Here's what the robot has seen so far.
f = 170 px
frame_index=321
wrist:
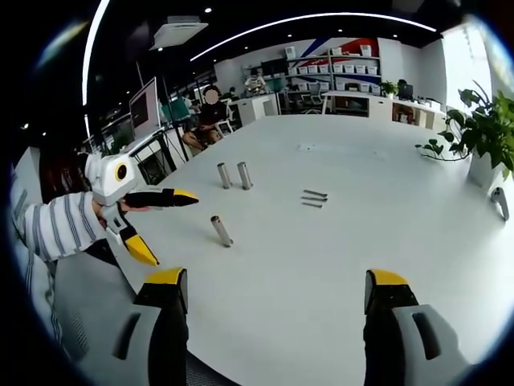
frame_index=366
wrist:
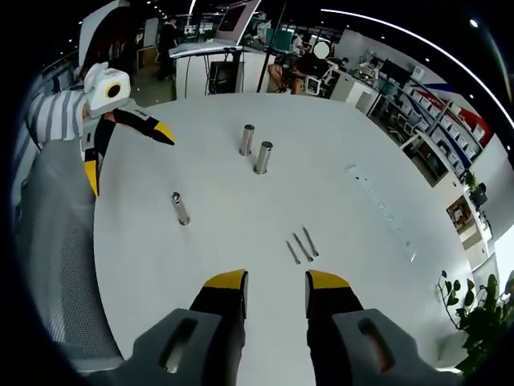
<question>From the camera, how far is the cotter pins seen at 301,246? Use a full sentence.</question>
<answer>In camera coordinates, the cotter pins seen at 301,246 have a depth of 9.9 inches.</answer>
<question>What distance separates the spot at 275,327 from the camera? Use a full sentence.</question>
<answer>The camera sees the spot at 275,327 at a depth of 6.8 inches.</answer>
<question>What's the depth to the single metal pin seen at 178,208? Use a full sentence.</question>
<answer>The camera sees the single metal pin seen at 178,208 at a depth of 7.6 inches.</answer>
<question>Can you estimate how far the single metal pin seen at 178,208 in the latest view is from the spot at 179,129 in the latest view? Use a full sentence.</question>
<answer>In the real scene, the spot at 179,129 in the latest view and the single metal pin seen at 178,208 in the latest view are separated by 10.3 inches, point to point.</answer>
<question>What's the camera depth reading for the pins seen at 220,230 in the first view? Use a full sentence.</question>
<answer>The distance between the lens and the pins seen at 220,230 in the first view is 9.8 inches.</answer>
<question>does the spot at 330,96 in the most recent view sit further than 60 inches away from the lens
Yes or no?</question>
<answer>Yes</answer>
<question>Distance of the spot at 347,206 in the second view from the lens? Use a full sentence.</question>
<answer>From where the picture was taken, the spot at 347,206 in the second view is about 12.8 inches away.</answer>
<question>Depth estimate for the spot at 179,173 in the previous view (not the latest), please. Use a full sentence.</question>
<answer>Looking through the camera, the spot at 179,173 in the previous view (not the latest) is about 22.5 inches away.</answer>
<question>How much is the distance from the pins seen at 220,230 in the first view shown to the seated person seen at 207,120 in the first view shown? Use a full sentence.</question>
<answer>The straight-line distance between the pins seen at 220,230 in the first view shown and the seated person seen at 207,120 in the first view shown is 94.1 inches.</answer>
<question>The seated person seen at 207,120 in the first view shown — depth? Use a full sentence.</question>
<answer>The camera is separated from the seated person seen at 207,120 in the first view shown by 86.0 inches.</answer>
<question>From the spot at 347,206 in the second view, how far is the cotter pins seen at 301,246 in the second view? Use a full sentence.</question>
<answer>The distance of the spot at 347,206 in the second view from the cotter pins seen at 301,246 in the second view is about 5.8 inches.</answer>
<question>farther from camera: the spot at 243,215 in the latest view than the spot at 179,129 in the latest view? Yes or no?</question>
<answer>No</answer>
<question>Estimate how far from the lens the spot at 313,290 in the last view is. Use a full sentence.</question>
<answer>The distance from the camera to the spot at 313,290 in the last view comes out to 3.2 inches.</answer>
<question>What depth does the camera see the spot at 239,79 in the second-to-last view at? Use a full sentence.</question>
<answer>From the lens, the spot at 239,79 in the second-to-last view is about 189.8 inches away.</answer>
